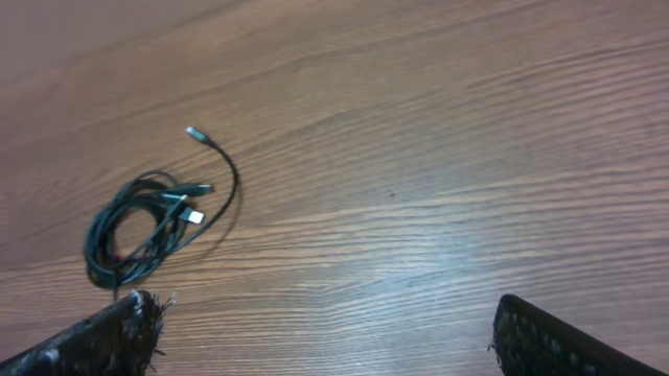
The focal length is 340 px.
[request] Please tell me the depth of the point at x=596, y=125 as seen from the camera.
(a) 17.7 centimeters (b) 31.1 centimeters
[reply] (b)
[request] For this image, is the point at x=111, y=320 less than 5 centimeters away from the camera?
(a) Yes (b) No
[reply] (b)
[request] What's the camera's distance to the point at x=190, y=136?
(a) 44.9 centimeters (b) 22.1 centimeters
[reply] (a)
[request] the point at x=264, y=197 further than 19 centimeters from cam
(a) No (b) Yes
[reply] (b)
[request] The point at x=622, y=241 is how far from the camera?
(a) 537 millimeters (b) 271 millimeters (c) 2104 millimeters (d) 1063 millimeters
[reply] (b)
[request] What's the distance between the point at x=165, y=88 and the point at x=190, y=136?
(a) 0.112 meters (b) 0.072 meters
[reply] (a)
